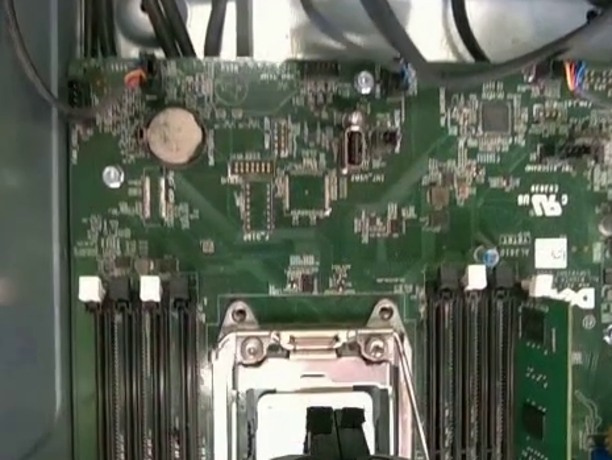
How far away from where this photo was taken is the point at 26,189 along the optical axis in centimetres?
16.6

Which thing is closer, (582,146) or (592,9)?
(582,146)

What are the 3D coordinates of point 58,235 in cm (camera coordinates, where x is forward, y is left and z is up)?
(18.7, 8.9, -0.2)

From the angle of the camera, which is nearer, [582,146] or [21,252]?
[21,252]

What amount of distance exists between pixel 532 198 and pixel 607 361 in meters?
0.07

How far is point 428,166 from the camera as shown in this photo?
7.92 inches

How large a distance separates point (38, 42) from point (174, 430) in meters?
0.14

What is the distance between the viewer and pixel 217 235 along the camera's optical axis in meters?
0.20

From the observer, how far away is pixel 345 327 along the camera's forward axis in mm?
196

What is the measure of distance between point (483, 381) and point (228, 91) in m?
0.15

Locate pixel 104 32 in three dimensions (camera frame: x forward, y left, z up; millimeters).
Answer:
(206, 80, 78)

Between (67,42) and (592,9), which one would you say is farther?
(592,9)

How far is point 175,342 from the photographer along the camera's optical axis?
0.637 ft

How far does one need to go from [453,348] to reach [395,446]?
0.141ft

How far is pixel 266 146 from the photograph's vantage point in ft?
0.65

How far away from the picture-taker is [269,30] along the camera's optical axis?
211 mm

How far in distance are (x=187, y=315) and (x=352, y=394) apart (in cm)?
6.7

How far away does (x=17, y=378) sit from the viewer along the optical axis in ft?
0.52

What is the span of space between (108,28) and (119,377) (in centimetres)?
13.6

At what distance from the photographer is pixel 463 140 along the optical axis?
202 millimetres

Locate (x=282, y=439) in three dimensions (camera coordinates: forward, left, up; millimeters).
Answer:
(191, 9, -77)

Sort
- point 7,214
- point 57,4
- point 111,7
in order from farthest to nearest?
1. point 111,7
2. point 57,4
3. point 7,214

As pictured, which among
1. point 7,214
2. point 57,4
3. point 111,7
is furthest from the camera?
point 111,7
